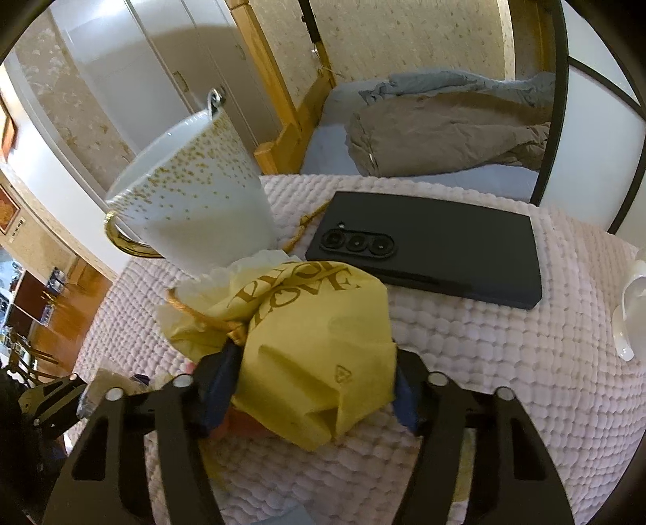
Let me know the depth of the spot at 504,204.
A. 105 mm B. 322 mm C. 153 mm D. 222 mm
C
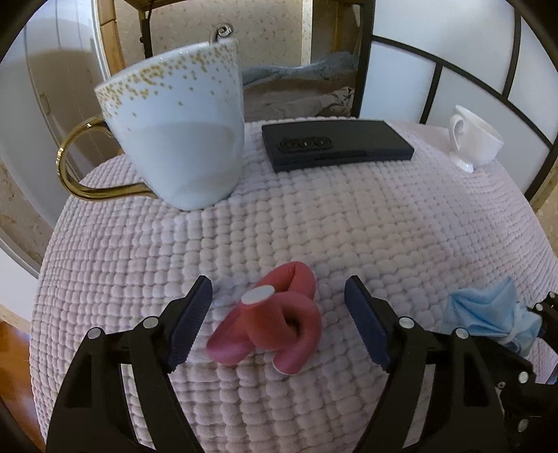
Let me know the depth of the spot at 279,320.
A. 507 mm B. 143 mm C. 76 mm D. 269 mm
C
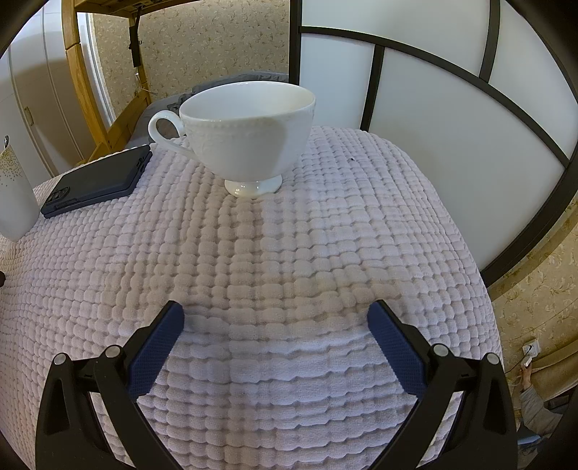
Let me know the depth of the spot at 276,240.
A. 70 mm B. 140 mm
B
